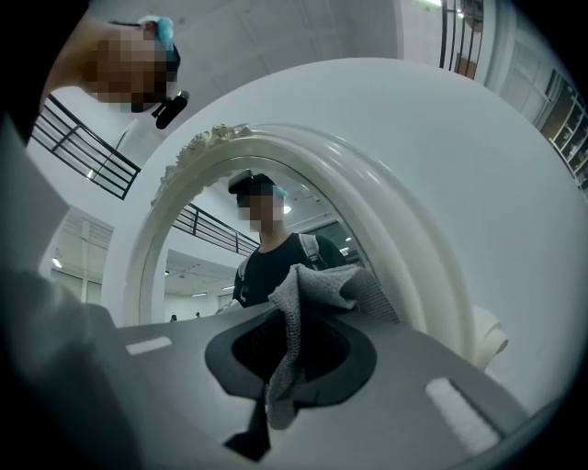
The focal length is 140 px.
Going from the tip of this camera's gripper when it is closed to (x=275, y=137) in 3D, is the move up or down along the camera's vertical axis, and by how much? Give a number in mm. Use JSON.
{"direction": "up", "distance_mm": 175}

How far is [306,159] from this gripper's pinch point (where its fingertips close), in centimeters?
13.4

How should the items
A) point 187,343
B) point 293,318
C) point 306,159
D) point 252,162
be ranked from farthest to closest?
point 252,162
point 306,159
point 293,318
point 187,343

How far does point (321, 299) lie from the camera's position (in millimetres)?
93

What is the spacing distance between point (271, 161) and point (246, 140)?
54 millimetres

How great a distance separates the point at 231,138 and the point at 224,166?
0.070m

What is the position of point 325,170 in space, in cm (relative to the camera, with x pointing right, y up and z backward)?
(2.7, 5.8, -12.1)

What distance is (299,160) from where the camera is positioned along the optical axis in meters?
0.143

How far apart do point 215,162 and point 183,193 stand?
11.3cm

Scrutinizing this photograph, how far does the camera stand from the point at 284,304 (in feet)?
0.289

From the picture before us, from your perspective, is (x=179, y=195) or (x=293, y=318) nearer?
(x=293, y=318)

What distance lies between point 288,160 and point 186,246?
328.7 cm

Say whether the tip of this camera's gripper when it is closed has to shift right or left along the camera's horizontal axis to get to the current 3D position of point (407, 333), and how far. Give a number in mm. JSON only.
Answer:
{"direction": "right", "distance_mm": 62}

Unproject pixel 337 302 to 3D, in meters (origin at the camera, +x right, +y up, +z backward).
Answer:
(0.028, -0.047, -0.087)

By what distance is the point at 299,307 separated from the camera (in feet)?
0.307

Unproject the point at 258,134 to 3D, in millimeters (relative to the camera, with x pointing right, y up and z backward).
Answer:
(-55, 141, -171)

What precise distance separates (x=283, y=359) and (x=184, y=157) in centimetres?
37.7

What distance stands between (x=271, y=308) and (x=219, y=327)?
3.6cm

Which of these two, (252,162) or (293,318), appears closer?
(293,318)

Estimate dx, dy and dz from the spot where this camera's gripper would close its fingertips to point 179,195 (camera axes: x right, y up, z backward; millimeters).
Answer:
(-262, 140, -152)

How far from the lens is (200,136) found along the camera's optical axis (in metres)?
0.212

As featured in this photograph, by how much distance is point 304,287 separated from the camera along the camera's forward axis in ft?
0.321

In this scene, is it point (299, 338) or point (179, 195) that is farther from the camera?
point (179, 195)

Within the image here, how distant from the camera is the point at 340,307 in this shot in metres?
0.088

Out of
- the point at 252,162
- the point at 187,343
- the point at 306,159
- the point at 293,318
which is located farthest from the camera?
the point at 252,162

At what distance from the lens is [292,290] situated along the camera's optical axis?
9.4cm

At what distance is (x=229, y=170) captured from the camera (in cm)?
25.8
